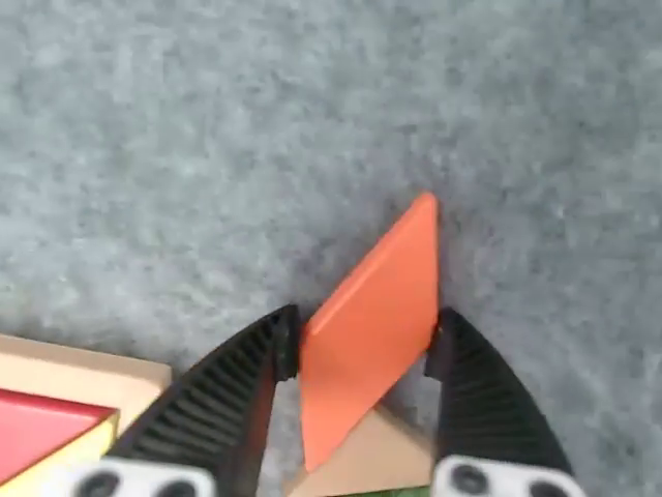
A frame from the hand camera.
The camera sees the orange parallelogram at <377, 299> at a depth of 11 cm.
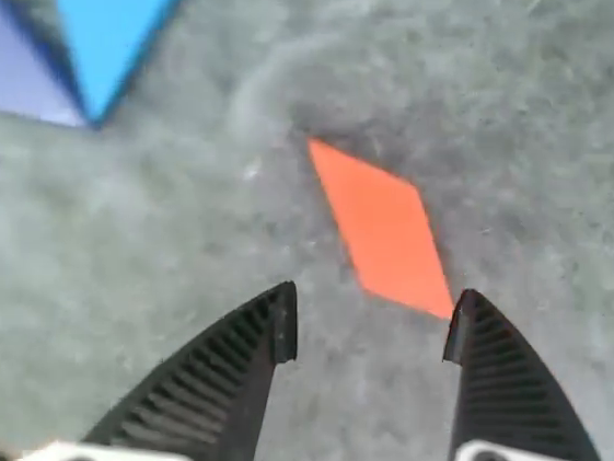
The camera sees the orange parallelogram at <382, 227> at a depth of 16 cm.
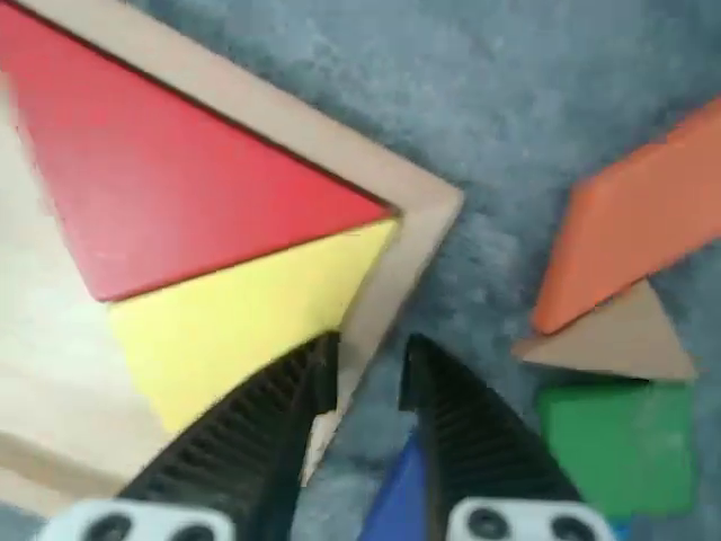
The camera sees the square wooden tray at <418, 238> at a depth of 11 cm.
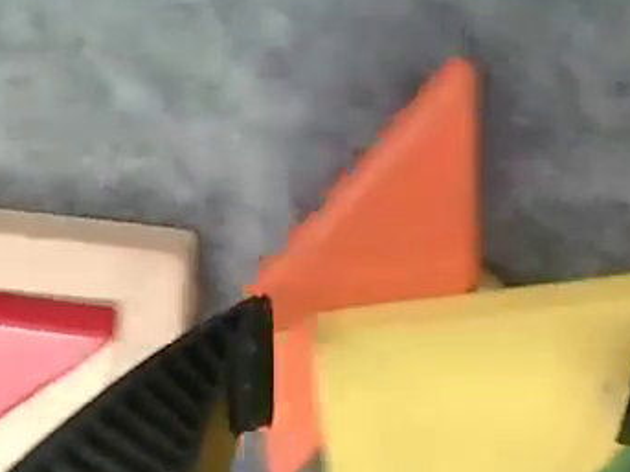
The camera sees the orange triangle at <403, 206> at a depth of 12 cm.
